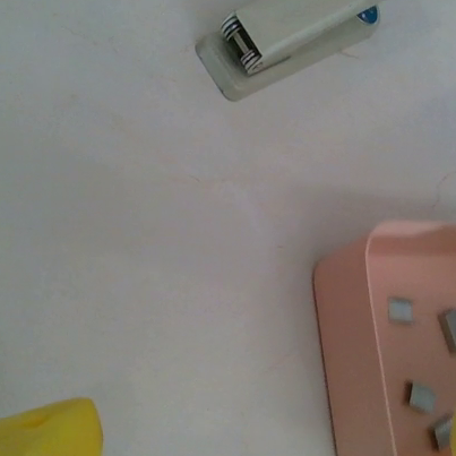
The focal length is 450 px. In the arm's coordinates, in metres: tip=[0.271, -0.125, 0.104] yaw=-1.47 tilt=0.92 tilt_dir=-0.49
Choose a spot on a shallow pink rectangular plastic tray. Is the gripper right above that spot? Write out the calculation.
Shallow pink rectangular plastic tray: at (342, 356)
Where the gripper would land: (132, 404)
Gap right in the picture: about 0.087 m
Gap up in the picture: about 0.018 m
Picture right, in the arm's axes = (cos(yaw), sin(yaw)) = (cos(-1.47), sin(-1.47)) = (0.101, -0.995)
Picture up, in the arm's axes = (-sin(yaw), cos(yaw)) = (0.995, 0.101)
Move = gap right * picture right + gap up * picture up = 0.087 * (0.101, -0.995) + 0.018 * (0.995, 0.101) = (0.027, -0.085) m
New position = tip + move = (0.271, -0.125) + (0.027, -0.085) = (0.298, -0.210) m
Distance to move = sqrt(0.027^2 + (-0.085)^2) = 0.089 m
Lined up (within 0.02 m)? 0.089 >= 0.02, so no
